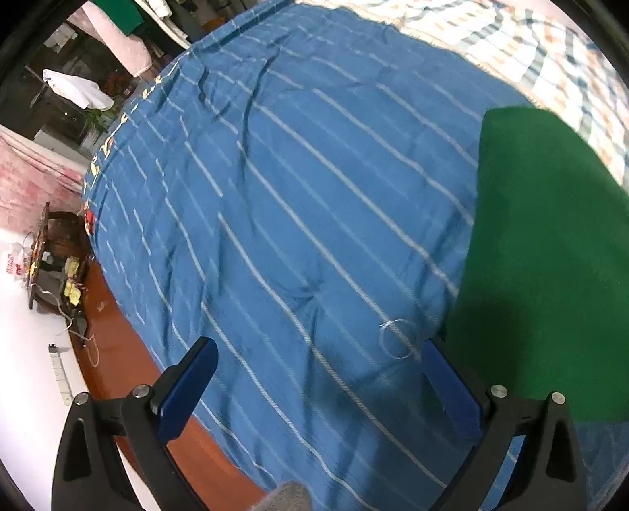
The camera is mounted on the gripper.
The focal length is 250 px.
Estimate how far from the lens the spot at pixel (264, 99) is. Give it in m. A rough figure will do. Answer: About 0.33 m.
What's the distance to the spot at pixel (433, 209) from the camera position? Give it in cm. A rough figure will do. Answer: Close to 23 cm.
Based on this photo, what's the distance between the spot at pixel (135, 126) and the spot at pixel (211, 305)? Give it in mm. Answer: I'd say 542 mm.
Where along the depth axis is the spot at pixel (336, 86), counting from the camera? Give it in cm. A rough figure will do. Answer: 30 cm.
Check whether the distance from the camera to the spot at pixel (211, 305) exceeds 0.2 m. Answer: yep
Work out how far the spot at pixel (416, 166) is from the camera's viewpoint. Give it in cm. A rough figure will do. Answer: About 25 cm from the camera.
